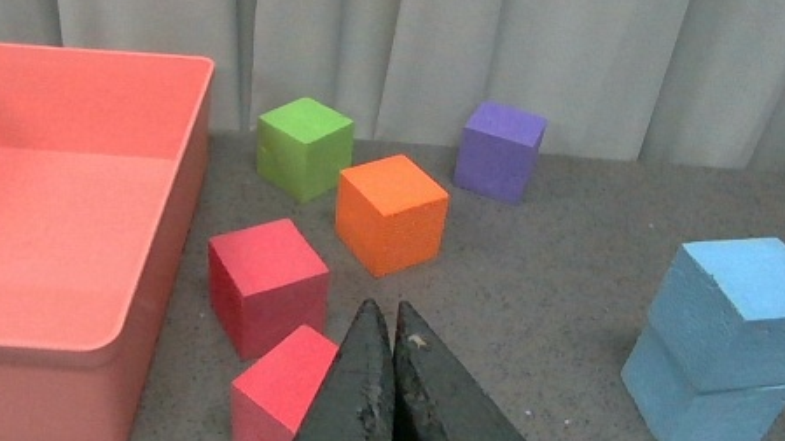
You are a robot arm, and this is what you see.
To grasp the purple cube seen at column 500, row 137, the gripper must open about 6.6 centimeters.
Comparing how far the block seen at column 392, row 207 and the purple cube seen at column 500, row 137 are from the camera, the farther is the purple cube.
